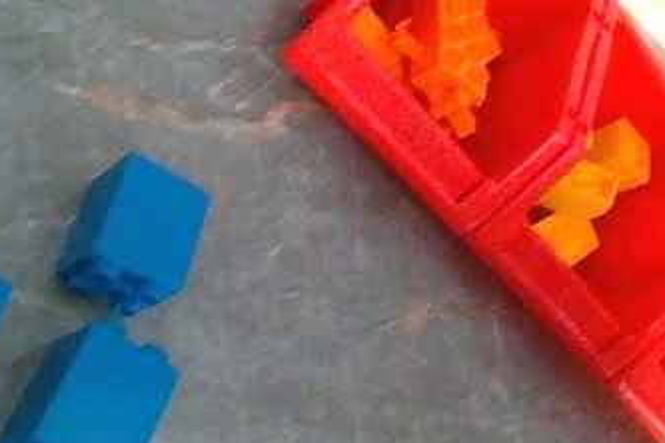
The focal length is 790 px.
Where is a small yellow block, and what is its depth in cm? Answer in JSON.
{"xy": [570, 230], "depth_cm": 46.6}
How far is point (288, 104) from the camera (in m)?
0.356
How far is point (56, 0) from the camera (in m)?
0.288
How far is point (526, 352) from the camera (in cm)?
42.7
